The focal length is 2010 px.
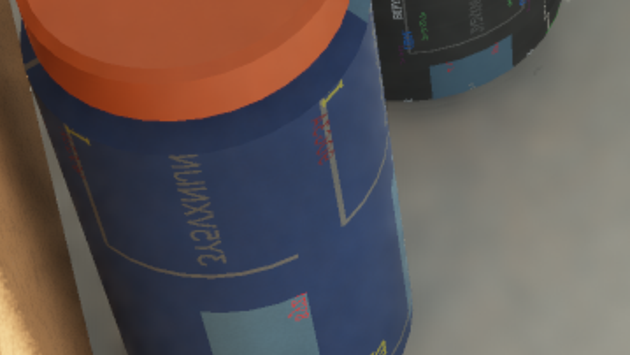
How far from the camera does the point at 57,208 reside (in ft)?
1.671

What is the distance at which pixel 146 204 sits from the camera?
38.9 cm

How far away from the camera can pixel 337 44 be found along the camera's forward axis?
1.249 feet

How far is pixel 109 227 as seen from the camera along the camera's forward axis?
0.406 meters

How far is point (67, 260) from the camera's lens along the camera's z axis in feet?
1.615
